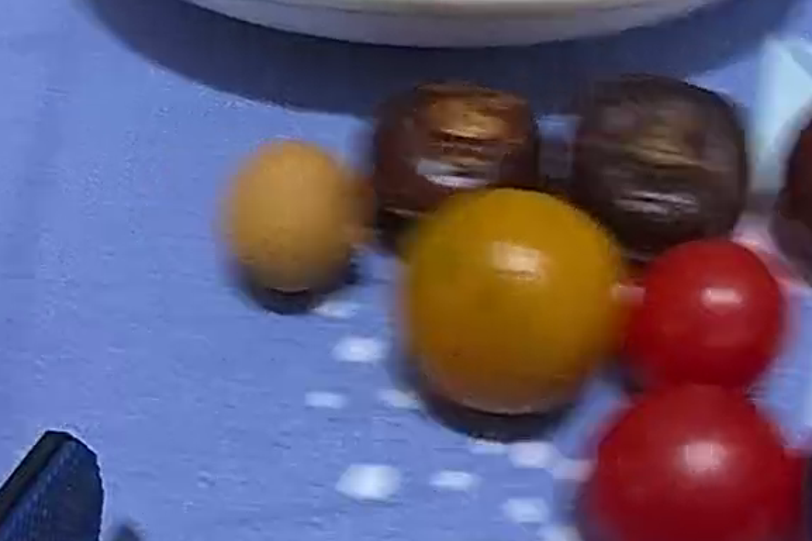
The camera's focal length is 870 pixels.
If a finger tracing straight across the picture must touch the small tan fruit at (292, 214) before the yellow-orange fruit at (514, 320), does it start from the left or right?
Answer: Left.
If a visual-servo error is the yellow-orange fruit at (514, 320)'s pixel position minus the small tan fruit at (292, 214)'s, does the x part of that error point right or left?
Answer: Right.
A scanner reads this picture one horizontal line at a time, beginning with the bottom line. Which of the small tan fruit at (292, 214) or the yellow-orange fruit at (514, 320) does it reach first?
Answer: The yellow-orange fruit.
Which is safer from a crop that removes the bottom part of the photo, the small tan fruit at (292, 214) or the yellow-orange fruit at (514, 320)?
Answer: The small tan fruit.
